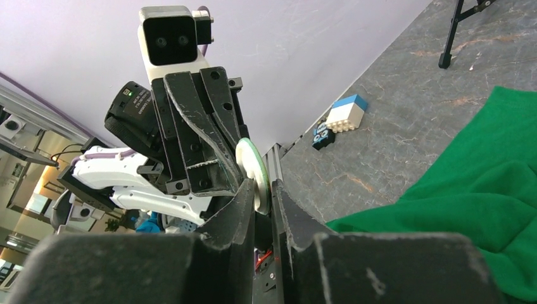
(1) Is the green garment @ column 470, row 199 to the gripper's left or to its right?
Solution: right
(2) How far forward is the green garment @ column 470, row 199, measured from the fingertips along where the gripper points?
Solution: 1.1 inches
